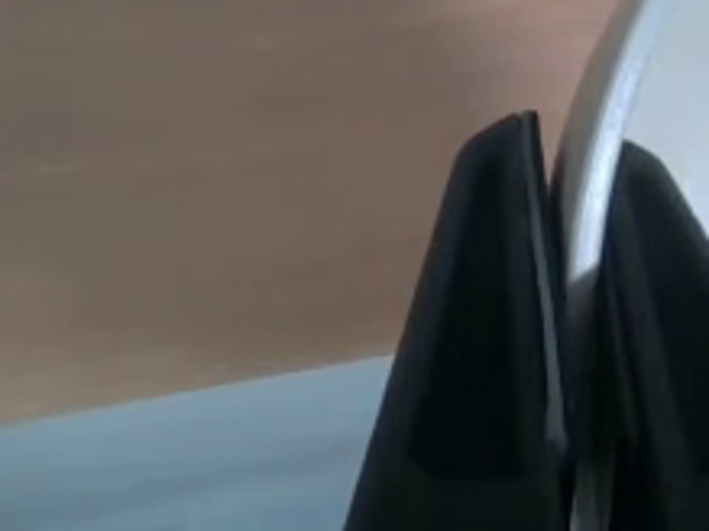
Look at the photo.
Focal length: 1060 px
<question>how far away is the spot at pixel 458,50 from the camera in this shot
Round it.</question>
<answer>Roughly 25 cm from the viewpoint.</answer>
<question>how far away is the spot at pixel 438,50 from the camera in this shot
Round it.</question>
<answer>Roughly 25 cm from the viewpoint.</answer>
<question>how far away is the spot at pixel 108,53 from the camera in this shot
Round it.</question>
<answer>Roughly 24 cm from the viewpoint.</answer>
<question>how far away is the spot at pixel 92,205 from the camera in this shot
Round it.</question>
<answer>Roughly 23 cm from the viewpoint.</answer>
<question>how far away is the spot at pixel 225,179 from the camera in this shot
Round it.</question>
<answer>Roughly 24 cm from the viewpoint.</answer>
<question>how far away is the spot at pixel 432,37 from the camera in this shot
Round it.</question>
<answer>Roughly 25 cm from the viewpoint.</answer>
